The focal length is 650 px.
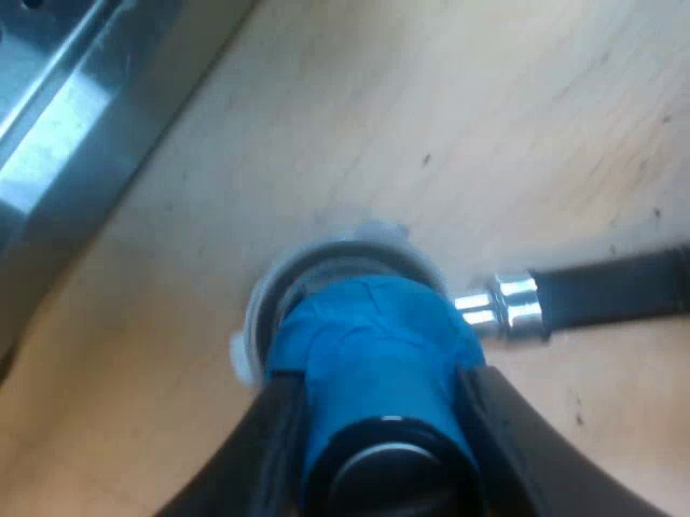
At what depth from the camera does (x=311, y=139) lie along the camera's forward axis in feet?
0.73

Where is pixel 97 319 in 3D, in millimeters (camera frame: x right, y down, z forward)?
(-82, 14, 209)

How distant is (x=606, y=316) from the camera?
209 millimetres

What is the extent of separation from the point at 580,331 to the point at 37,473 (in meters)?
0.18

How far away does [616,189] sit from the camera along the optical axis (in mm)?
234

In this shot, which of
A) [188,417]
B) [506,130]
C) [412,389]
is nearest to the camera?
[412,389]

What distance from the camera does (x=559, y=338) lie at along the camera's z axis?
0.745ft

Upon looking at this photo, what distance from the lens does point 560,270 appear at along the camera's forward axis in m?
0.21

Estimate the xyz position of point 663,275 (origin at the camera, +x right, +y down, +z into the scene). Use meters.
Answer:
(0.098, 0.000, 0.209)

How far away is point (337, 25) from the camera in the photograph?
22.7 cm

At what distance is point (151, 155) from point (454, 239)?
105mm

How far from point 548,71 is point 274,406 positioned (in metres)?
0.18

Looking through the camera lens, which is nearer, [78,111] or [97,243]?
[78,111]

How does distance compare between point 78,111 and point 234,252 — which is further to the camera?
point 234,252

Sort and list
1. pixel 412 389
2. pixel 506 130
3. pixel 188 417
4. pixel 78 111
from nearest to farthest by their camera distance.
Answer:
1. pixel 412 389
2. pixel 78 111
3. pixel 188 417
4. pixel 506 130

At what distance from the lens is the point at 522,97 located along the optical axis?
23.3cm

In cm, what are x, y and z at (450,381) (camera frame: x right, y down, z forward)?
(1.7, 1.8, 11.3)

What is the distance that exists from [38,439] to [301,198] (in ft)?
0.37

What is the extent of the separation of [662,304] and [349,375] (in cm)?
14.5

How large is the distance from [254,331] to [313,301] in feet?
0.22

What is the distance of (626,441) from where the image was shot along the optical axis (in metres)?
0.23

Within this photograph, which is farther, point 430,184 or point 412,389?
point 430,184

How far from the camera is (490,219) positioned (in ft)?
0.75
